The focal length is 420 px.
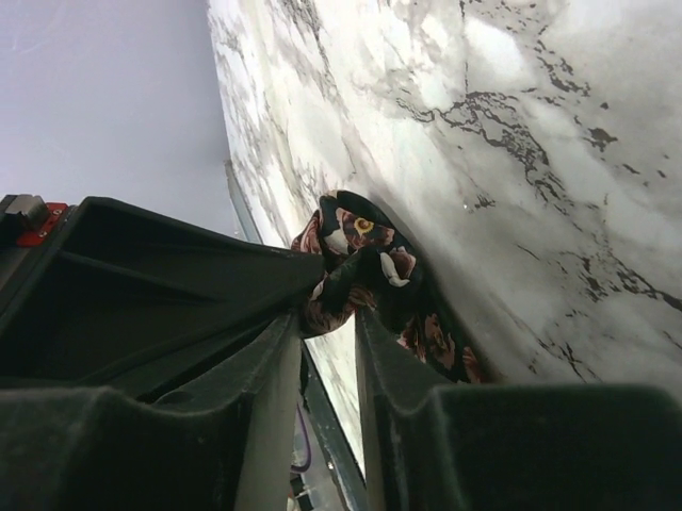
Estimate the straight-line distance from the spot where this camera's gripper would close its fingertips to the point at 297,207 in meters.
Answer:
0.161

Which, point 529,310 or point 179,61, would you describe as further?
point 179,61

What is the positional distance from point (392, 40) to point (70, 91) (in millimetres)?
555

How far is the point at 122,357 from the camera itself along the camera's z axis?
0.116 metres

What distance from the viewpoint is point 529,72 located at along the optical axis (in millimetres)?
83

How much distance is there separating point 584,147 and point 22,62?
62.3cm

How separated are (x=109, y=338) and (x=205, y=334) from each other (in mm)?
27

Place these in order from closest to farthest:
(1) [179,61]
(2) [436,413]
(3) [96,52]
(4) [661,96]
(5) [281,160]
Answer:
(2) [436,413] < (4) [661,96] < (5) [281,160] < (3) [96,52] < (1) [179,61]

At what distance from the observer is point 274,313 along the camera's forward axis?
13.7 cm

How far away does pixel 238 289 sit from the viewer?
0.138 metres

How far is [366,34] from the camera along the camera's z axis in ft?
0.465

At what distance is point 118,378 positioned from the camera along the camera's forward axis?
11.0cm

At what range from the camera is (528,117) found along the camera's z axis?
0.087 meters

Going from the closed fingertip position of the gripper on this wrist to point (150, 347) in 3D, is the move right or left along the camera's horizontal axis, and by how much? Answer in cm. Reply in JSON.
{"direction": "left", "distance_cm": 4.9}

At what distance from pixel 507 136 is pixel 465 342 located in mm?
66

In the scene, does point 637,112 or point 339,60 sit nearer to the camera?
point 637,112

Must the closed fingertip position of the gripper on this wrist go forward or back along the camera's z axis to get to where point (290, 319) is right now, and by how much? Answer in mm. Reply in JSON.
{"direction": "back", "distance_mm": 24}

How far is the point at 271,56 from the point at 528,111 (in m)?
0.215

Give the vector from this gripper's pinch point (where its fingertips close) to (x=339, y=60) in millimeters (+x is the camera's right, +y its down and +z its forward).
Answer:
(4, -99, 18)

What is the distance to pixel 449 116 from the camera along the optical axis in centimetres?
11.1

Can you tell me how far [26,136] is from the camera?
540mm

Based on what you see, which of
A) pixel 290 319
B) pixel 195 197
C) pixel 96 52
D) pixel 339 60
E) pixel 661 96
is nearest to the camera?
pixel 661 96

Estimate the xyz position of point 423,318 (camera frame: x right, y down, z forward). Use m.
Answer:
(0.027, 0.021, 0.142)

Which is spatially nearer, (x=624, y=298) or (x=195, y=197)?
(x=624, y=298)

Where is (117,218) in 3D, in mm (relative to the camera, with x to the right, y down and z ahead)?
(-75, -13, 137)

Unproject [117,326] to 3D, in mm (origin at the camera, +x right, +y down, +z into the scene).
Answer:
(-67, 20, 123)

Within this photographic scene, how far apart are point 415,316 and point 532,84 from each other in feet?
0.278
